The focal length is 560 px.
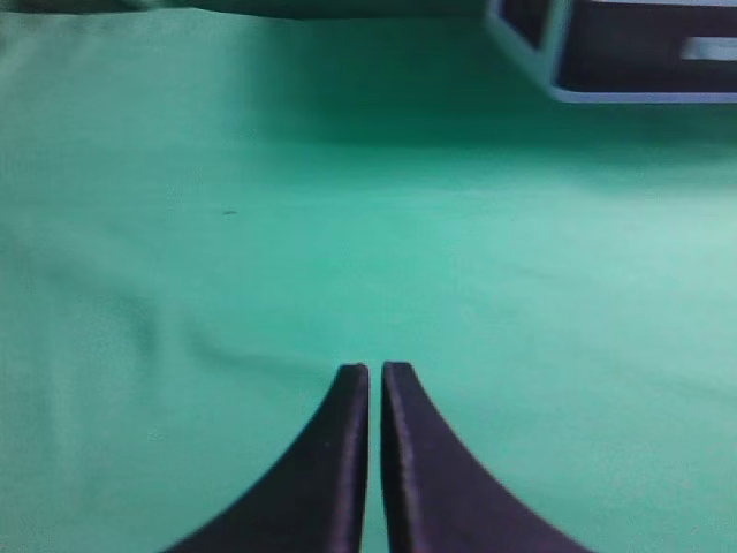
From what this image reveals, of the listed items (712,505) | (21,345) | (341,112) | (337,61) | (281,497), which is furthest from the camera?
(337,61)

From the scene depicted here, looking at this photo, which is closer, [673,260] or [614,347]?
[614,347]

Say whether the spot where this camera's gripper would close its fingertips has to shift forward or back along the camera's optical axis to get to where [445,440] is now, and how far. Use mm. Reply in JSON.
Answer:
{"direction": "back", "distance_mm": 34}

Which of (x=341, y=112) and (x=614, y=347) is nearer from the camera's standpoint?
(x=614, y=347)

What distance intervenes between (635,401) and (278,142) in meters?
0.309

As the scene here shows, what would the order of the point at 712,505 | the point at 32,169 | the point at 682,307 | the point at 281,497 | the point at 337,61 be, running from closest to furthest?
the point at 281,497 < the point at 712,505 < the point at 682,307 < the point at 32,169 < the point at 337,61

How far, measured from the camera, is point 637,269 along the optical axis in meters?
0.354

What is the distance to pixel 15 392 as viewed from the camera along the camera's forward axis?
0.855ft

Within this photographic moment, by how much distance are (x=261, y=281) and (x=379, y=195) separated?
0.383 ft

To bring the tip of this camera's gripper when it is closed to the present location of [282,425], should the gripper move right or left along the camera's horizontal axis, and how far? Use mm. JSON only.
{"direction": "left", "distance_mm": 41}

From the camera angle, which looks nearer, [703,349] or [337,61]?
[703,349]

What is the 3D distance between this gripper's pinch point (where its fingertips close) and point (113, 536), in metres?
0.156

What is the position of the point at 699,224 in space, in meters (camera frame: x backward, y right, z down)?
(-0.396, 0.229, -0.023)

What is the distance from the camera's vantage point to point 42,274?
31.8cm

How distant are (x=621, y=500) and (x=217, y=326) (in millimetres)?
204

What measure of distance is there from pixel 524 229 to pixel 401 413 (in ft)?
0.996

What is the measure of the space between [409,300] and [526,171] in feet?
0.586

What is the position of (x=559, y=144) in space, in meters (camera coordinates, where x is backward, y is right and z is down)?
(-0.474, 0.159, -0.094)

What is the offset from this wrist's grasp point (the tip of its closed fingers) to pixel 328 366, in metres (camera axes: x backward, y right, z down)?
(-0.161, -0.022, 0.023)

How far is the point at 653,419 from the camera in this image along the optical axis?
269mm

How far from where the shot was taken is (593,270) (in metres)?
0.350

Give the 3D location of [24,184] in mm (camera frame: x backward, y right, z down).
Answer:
(-382, -230, -49)

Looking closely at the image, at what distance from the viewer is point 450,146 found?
18.09 inches

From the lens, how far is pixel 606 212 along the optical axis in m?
0.400

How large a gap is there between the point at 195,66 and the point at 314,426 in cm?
52.9

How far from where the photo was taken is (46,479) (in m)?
0.231

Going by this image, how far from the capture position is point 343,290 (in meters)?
0.322
